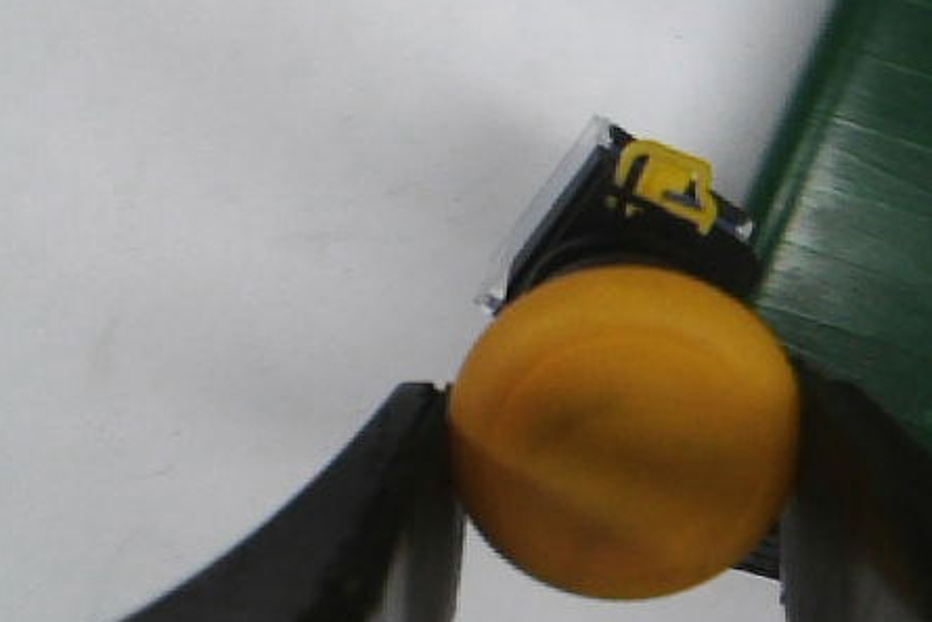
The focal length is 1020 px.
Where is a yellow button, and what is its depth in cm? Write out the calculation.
Pixel: (623, 407)
Endpoints: (453, 432), (796, 432)
Size in the image = 796 - 453 = 343 px
True size ≈ 3.9 cm
Depth = focal length × true size / size in the image = 1020 × 3.9 / 343 = 11.6 cm
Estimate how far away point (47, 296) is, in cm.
28.9
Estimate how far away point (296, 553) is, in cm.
8.1
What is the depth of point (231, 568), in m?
0.079
